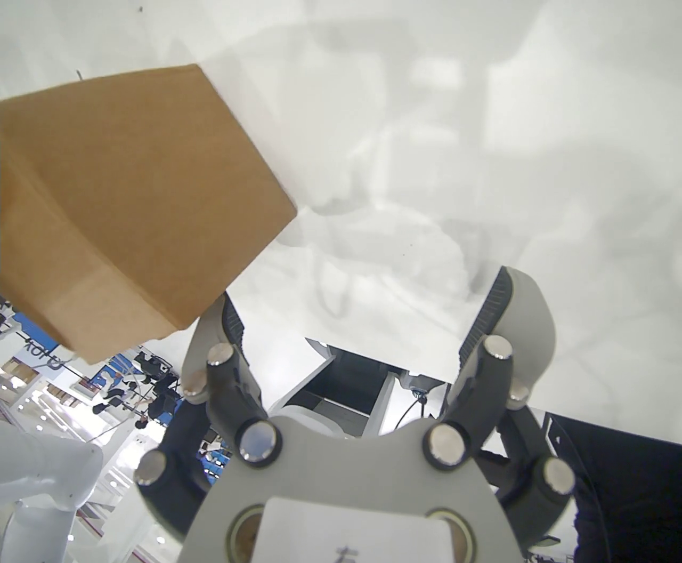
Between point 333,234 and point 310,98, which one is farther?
point 333,234

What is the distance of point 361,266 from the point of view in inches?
5.70

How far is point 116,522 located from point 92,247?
538.8 cm

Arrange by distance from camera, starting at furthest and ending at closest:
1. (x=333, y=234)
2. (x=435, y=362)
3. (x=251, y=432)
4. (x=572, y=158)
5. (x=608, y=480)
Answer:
(x=608, y=480)
(x=435, y=362)
(x=333, y=234)
(x=572, y=158)
(x=251, y=432)

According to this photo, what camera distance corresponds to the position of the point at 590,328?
0.119 m

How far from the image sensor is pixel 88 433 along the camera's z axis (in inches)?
119.37

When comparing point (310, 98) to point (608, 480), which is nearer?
point (310, 98)

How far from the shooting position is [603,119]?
0.231ft

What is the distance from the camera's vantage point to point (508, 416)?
7.8cm

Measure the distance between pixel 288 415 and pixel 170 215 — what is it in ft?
1.565

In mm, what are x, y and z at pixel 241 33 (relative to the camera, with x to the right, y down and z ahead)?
(-41, -87, 88)

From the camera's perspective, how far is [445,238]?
0.376ft

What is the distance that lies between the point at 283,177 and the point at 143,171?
2.34 inches

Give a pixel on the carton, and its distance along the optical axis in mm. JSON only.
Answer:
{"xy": [134, 203], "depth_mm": 73}

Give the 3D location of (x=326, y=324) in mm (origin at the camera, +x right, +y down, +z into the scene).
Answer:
(-19, 42, 200)

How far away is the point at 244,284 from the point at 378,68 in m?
0.173

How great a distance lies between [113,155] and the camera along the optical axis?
0.069 m

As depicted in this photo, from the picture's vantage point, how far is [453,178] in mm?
97
